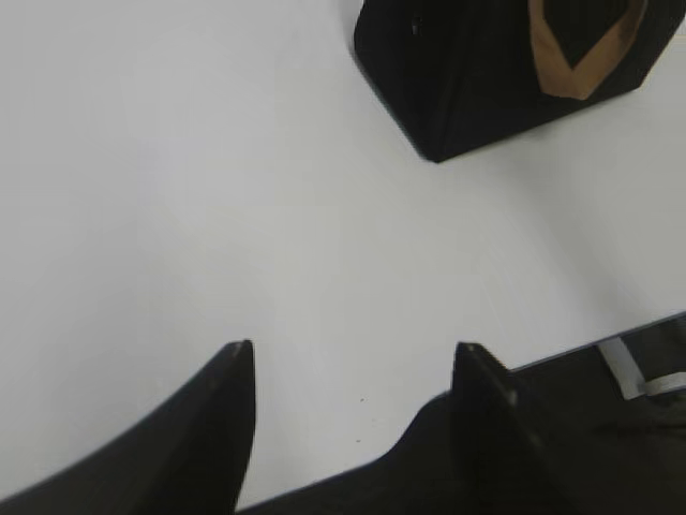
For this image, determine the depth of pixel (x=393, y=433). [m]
0.321 meters
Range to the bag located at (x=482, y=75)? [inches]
14.9 inches
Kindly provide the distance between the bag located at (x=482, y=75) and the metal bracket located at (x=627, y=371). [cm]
22.7 centimeters
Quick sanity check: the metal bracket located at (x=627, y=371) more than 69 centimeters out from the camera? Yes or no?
no
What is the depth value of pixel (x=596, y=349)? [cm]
36.5 centimeters
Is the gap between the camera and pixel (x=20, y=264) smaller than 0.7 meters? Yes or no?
yes
